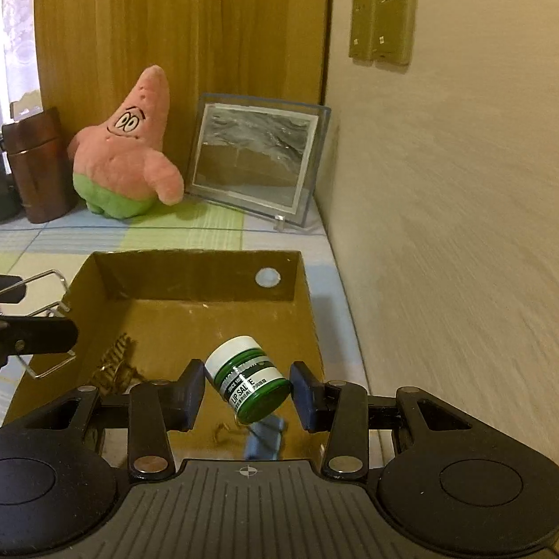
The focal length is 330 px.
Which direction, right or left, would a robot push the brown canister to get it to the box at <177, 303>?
right

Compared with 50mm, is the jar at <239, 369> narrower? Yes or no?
yes

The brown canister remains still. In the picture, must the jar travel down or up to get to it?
up

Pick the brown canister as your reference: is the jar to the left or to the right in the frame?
right

